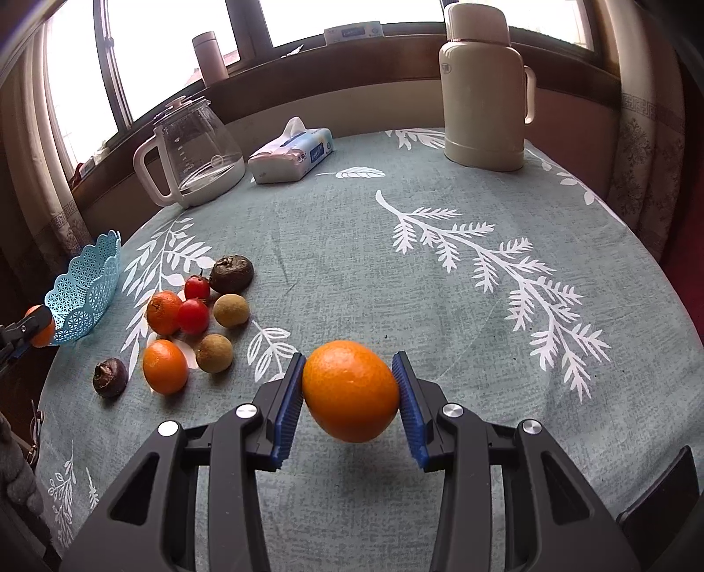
The spot at pixel column 216, row 255 appears at a camera distance of 27.6 cm.
The spot at pixel column 464, row 312 lies at roughly 16.6 cm from the camera.
The spot at pixel column 246, row 220 lies at a distance from the spot at pixel column 283, row 424 of about 28.8 cm.
The camera sees the spot at pixel column 396, row 214 at a depth of 25.5 cm.
The scene depth at the spot at pixel column 533, row 400 is 11.4 cm.
From the lens, the spot at pixel column 435, row 159 is about 34.7 cm away.
The range from the camera to the spot at pixel column 246, row 220 is 31.0 cm.
By my estimate, the spot at pixel column 283, row 424 is 7.4 cm from the camera.
